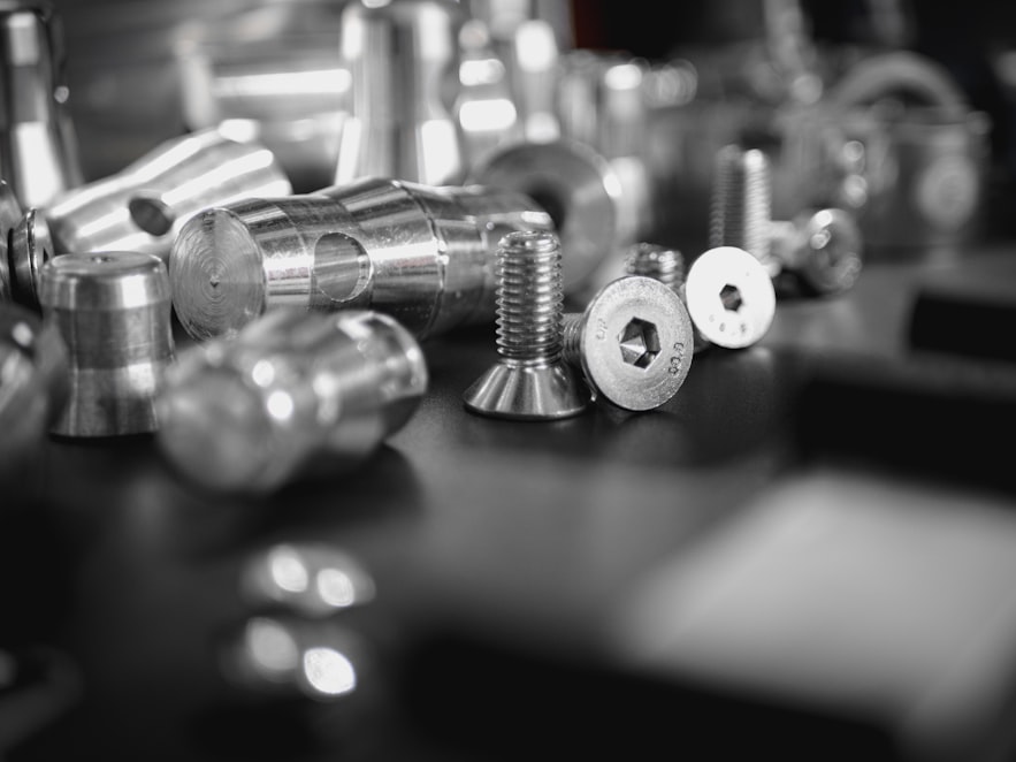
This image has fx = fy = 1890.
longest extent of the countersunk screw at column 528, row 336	1.2 inches
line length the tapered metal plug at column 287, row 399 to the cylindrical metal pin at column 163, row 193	4.5 inches
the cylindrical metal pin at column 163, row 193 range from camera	14.2 inches
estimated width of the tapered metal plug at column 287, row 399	0.9 inches
